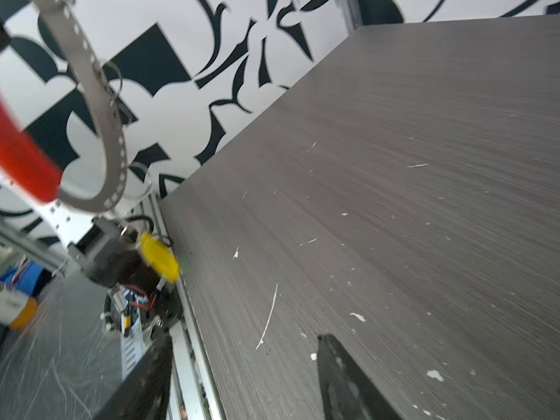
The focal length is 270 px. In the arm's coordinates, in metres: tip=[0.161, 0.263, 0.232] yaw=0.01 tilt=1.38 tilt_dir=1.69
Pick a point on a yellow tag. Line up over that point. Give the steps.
Yellow tag: at (158, 258)
Where the gripper would land: below the picture
Gap right in the picture ≈ -0.249 m
Gap up in the picture ≈ 0.238 m
Picture right, in the arm's axes = (cos(yaw), sin(yaw)) = (cos(0.01), sin(0.01)) = (1.000, 0.010)
Picture up, in the arm's axes = (-sin(yaw), cos(yaw)) = (-0.010, 1.000)
Move = gap right × picture right + gap up × picture up = -0.249 × (1.000, 0.010) + 0.238 × (-0.010, 1.000) = (-0.251, 0.236) m
Goal = tip + move = (0.161, 0.263) + (-0.251, 0.236) = (-0.090, 0.499) m
Distance to move = √((-0.251)² + 0.236²) = 0.345 m
Already lined up (within 0.02 m)? 0.345 ≥ 0.02, so no
